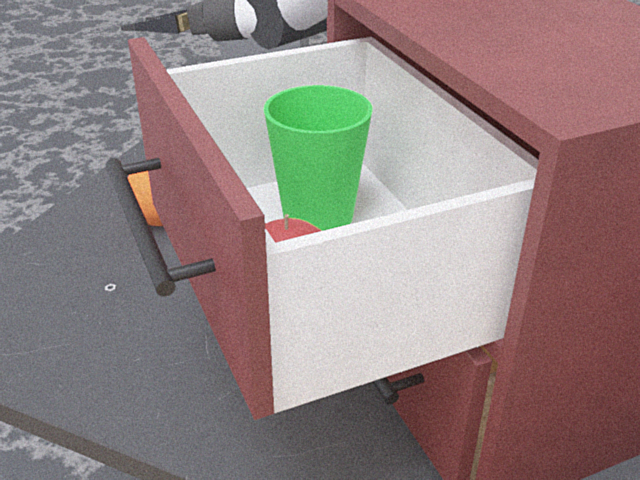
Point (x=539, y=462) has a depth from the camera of 543 mm.
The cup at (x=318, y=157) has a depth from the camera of 511 mm.
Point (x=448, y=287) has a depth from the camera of 428 mm.
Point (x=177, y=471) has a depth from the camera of 592 mm.
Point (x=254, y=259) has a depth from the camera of 356 mm.
